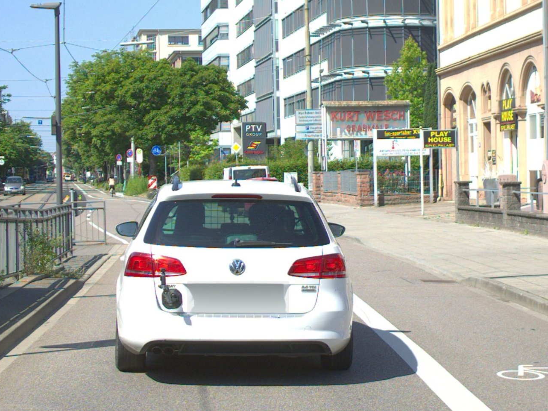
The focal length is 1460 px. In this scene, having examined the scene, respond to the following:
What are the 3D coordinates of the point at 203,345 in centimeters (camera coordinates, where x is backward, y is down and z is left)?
(-950, 90, 46)

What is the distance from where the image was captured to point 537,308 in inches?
632

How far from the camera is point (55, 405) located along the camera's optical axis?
9.40m

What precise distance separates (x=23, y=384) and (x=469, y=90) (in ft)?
141

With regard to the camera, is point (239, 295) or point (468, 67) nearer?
point (239, 295)

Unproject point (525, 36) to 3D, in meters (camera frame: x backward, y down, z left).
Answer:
(-42.65, -4.88, -7.32)

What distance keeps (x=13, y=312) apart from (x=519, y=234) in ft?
58.4

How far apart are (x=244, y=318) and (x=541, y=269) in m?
11.1

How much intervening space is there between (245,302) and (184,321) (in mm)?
417

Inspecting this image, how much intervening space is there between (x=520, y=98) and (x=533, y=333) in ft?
104

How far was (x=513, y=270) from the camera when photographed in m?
20.7

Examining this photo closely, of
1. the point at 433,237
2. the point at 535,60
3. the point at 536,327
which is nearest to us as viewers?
the point at 536,327

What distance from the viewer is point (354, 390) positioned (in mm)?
9961

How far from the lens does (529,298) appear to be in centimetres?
1686

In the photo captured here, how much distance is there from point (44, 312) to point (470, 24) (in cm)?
3888

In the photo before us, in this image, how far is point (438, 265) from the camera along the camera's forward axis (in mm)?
23554

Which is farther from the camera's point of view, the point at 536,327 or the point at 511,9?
the point at 511,9

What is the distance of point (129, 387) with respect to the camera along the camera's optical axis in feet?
33.2

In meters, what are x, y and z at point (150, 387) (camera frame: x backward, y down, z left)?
(-10.08, 1.24, 0.85)

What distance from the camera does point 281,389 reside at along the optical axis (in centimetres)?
993

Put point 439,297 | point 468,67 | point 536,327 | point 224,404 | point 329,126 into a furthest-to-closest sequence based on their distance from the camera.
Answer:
point 329,126, point 468,67, point 439,297, point 536,327, point 224,404

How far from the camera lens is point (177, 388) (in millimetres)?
9917

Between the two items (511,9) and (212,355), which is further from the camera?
(511,9)
